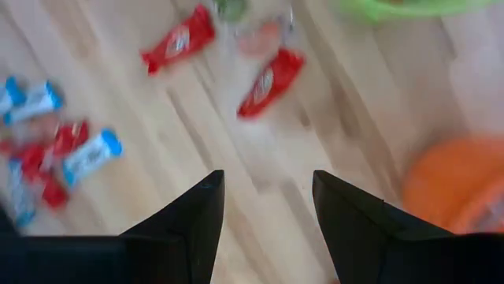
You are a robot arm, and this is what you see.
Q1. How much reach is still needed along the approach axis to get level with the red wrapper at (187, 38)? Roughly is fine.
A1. 188 millimeters

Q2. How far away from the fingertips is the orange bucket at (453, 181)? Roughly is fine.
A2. 137 millimeters

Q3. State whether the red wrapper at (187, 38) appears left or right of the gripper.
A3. Left

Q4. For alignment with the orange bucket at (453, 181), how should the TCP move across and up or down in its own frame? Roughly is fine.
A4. Right: 124 millimeters, down: 28 millimeters

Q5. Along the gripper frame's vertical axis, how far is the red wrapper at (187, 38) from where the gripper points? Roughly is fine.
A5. Up: 62 millimeters

